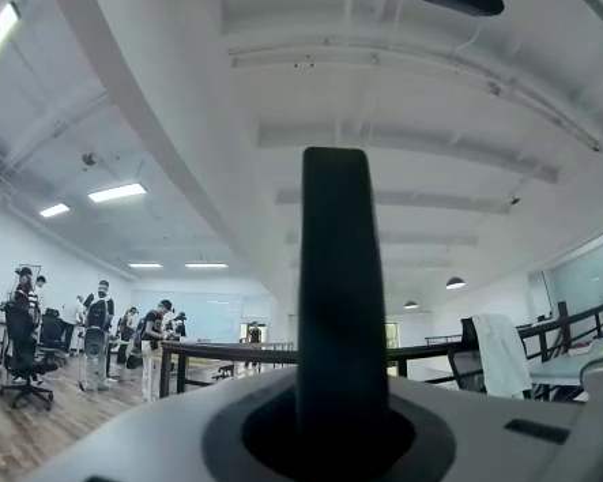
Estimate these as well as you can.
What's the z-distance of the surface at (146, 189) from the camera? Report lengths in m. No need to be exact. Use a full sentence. The range from the camera to the surface at (146, 189) is 2.48m.
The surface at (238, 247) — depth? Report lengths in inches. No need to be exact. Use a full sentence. Along the camera's viewing axis, the surface at (238, 247) is 98in out.
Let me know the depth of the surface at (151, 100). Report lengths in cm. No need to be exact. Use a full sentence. The surface at (151, 100) is at a depth of 92cm.
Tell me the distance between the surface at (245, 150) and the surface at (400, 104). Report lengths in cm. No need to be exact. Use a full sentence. The straight-line distance between the surface at (245, 150) and the surface at (400, 104) is 200cm.
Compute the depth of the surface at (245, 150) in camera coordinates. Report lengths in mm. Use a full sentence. Along the camera's viewing axis, the surface at (245, 150) is 2486mm out.
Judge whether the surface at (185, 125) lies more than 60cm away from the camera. Yes
